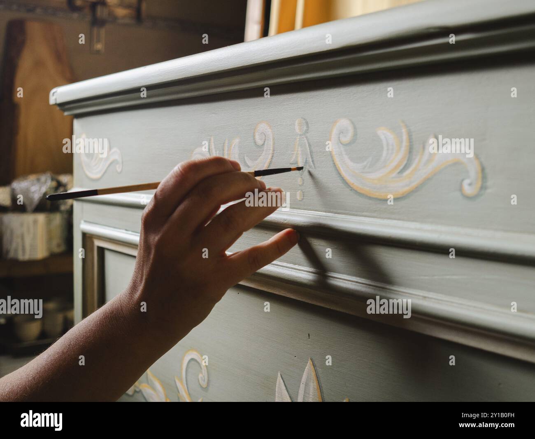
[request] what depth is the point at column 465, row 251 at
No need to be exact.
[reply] 409 millimetres
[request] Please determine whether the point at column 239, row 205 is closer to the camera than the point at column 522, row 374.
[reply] no
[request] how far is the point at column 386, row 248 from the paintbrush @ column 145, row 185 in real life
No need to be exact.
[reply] 165 millimetres
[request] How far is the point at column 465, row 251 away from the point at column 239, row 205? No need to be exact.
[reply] 149 millimetres
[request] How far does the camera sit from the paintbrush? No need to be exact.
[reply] 458 millimetres
